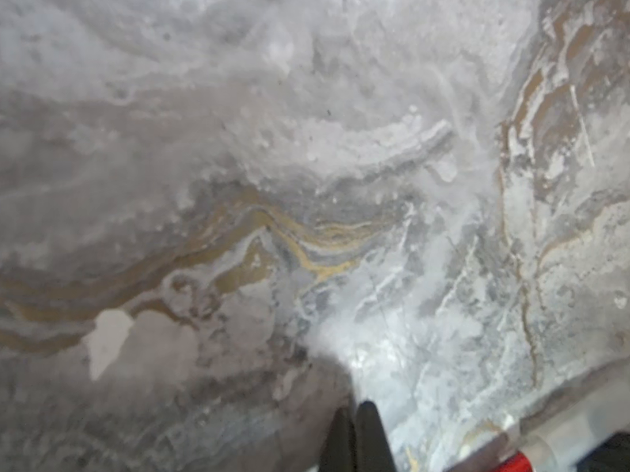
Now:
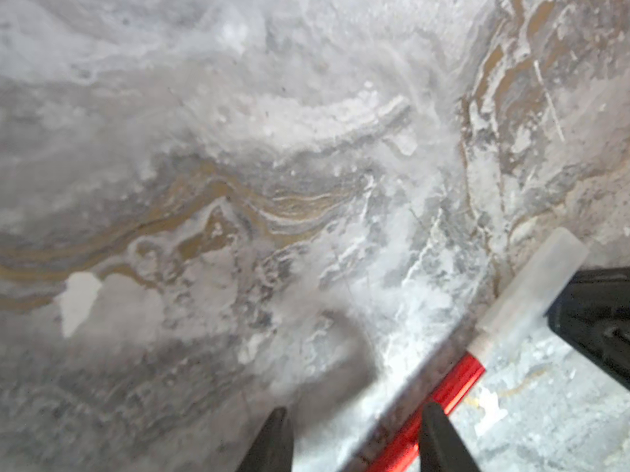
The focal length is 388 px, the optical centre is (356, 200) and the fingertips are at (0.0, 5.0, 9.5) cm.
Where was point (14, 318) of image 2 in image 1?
[38, 361]
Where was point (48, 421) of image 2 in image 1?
[72, 470]
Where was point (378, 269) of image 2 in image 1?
[413, 299]
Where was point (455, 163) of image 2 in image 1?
[492, 190]
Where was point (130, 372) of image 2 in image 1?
[161, 414]
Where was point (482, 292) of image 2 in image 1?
[511, 319]
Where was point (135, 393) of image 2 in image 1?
[165, 436]
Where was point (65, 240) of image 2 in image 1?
[96, 275]
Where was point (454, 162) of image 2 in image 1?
[491, 189]
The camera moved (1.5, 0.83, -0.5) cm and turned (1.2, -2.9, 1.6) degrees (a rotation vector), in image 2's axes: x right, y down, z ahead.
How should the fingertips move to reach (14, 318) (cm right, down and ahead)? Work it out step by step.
In image 1: (38, 361)
Lens distortion: small
With the camera's turn undone = (38, 361) rotated by (-1.2, 2.9, -1.6) degrees = (71, 372)
Shift in x = 71 − 14 = 57 px
Pixels from centre = 71 − 356 = -285 px
Depth = (focal length × move right − pixels from centre × move ahead) / shift = (388 × 1.5 − (-285) × (-0.5)) / 57 = (582 − 142.5) / 57 = 439.5 / 57 = 7.7 cm
Right of the camera = (x − centre x) × depth / focal length = (14 − 356) × 7.7 / 388 = -6.8 cm
Down from the camera = (y − centre y) × depth / focal length = (318 − 200) × 7.7 / 388 = 2.3 cm
Offset = (right, down, depth) − fingertips = (-6.8, 2.3, 7.7) − (0.0, 5.0, 9.5) = (-6.8, -2.7, -1.8) cm
Would the fingertips close on that exact spot? no
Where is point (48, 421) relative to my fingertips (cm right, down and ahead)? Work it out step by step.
In image 1: (72, 470)
Lens distortion: small
With the camera's turn undone = (72, 470) rotated by (-1.2, 2.9, -1.6) degrees = (105, 480)
Shift in y = 480 − 421 = 59 px
Pixels from centre = 480 − 200 = 280 px
Depth = (focal length × move down − pixels from centre × move ahead) / shift = (388 × 0.83 − 280 × (-0.5)) / 59 = (322.04 − (-140)) / 59 = 462.04 / 59 = 7.8 cm
Right of the camera ≈ -6.2 cm
Down from the camera ≈ 4.2 cm
Offset = (right, down, depth) − fingertips = (-6.2, 4.2, 7.8) − (0.0, 5.0, 9.5) = (-6.2, -0.8, -1.7) cm
Would the fingertips close on that exact spot? no
